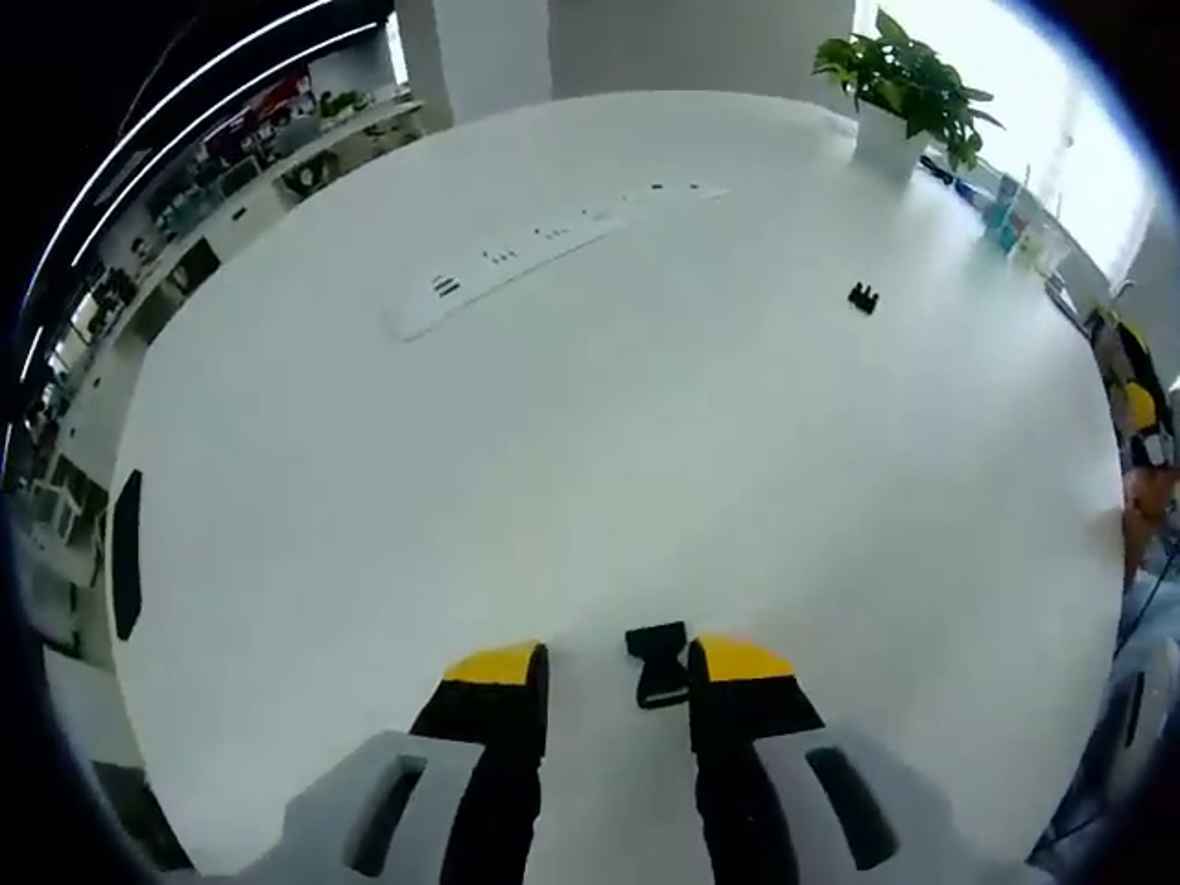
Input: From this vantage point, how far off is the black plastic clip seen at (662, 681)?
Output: ~112 mm
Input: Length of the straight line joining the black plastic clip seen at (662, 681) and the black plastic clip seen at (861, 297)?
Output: ~248 mm
